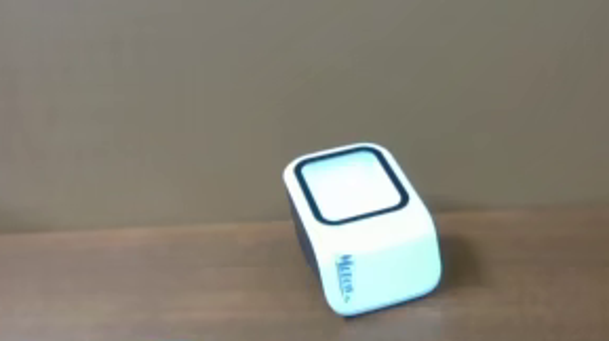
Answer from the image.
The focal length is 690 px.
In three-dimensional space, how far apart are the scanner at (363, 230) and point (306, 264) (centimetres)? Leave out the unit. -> 11.2
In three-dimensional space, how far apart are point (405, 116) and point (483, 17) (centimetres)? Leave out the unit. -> 10.6
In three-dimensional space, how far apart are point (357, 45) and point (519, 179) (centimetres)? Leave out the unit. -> 18.5
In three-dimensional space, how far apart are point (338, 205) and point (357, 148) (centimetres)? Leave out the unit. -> 6.9
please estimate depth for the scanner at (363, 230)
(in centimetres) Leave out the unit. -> 48.0
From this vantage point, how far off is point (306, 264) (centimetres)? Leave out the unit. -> 57.9
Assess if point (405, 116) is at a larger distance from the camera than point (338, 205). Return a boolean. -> True
